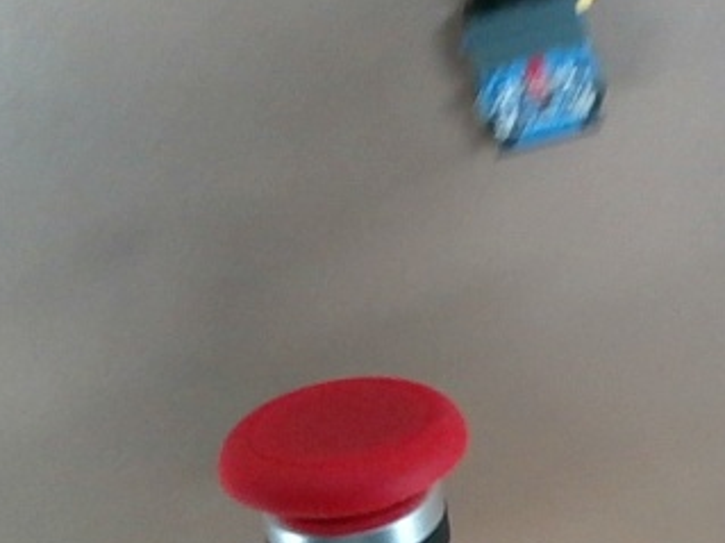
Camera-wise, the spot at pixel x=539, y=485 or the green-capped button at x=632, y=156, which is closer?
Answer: No green-capped button in view.
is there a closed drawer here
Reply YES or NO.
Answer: NO.
